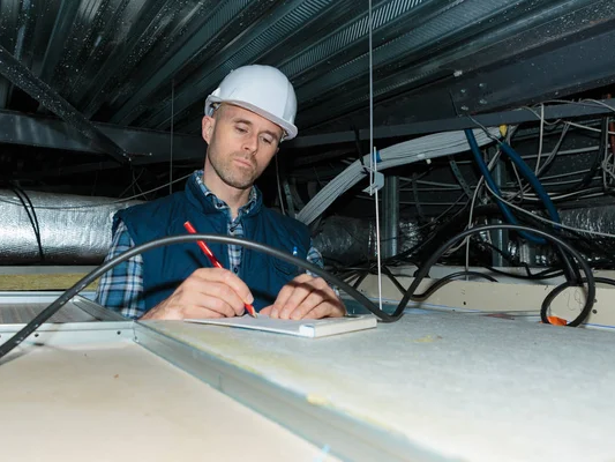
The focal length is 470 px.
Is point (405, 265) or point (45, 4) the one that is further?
point (405, 265)

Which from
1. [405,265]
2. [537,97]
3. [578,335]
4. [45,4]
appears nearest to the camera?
[578,335]

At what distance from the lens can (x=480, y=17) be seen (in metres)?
1.09

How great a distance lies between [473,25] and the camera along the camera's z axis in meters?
1.12

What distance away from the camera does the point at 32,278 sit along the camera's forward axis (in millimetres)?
1622

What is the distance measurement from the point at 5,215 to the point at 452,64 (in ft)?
5.91

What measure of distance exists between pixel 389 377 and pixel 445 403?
6cm

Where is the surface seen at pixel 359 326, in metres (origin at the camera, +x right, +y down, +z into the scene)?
(0.06, 0.11, 0.57)

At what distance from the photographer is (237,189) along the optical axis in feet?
4.59

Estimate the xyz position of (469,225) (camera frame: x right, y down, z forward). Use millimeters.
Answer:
(591, -19, 1751)

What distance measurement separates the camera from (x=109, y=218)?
209 cm

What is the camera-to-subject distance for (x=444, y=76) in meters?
1.39

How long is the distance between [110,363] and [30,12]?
3.35 feet

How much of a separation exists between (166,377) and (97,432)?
123 mm

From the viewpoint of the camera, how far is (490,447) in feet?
0.76

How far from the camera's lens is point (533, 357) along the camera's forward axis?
1.37 feet

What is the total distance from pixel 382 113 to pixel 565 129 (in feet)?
1.89

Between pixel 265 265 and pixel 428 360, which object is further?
pixel 265 265

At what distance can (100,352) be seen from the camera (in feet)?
1.68

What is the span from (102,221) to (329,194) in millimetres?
1005

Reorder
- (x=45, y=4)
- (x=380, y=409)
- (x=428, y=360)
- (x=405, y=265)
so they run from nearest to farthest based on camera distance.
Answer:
(x=380, y=409) < (x=428, y=360) < (x=45, y=4) < (x=405, y=265)

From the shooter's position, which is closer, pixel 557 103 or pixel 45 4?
pixel 45 4

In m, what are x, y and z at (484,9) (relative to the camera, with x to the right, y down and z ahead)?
(0.39, -0.49, 1.07)
